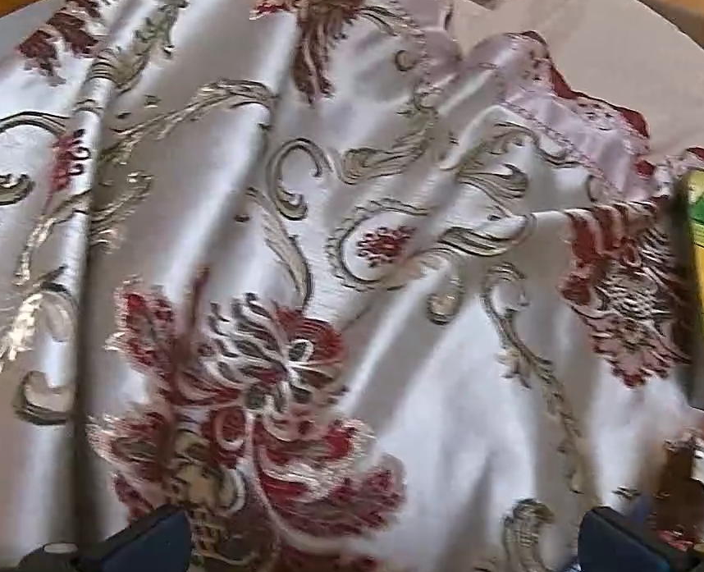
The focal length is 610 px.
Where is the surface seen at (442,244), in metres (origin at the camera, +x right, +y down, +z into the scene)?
(0.045, -0.021, 0.306)

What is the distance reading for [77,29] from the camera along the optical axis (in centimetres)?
29.8

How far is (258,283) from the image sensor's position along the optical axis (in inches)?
11.13

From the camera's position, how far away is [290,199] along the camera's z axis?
0.350 metres

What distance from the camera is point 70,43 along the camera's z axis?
0.954 ft

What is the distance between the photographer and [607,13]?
1.724ft

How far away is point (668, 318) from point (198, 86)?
0.314 meters

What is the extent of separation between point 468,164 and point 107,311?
10.32 inches

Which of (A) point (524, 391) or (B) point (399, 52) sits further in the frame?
(B) point (399, 52)

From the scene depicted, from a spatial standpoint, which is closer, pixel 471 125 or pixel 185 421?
pixel 185 421

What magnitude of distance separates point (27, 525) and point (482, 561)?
15.9 cm

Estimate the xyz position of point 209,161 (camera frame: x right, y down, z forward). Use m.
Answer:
(-0.060, -0.053, 0.249)

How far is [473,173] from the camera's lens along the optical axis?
0.372m

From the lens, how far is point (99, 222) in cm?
22.1

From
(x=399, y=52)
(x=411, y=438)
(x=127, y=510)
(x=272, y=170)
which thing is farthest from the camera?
(x=399, y=52)

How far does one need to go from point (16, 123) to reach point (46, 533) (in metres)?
0.207

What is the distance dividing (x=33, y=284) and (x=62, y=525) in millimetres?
78

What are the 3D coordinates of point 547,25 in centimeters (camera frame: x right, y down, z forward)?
(17.8, -25.0, 51.8)

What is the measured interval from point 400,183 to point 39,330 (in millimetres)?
262

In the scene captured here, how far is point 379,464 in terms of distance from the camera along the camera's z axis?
9.21 inches

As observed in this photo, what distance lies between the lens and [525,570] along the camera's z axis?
0.673 feet

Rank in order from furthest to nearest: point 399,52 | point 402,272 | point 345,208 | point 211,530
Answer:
point 399,52 → point 345,208 → point 402,272 → point 211,530
